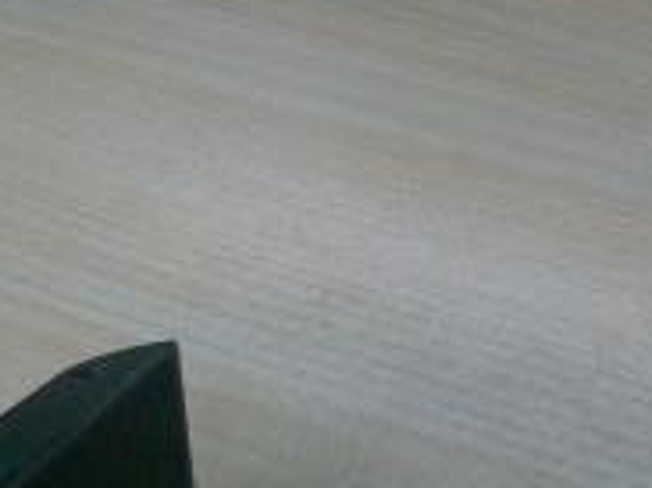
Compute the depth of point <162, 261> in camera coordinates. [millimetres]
166 millimetres
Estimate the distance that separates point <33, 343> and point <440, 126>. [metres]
0.095 metres
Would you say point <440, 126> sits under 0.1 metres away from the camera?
no
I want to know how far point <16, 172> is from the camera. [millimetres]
189 millimetres
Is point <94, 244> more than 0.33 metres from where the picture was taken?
no
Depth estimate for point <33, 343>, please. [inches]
6.2 inches
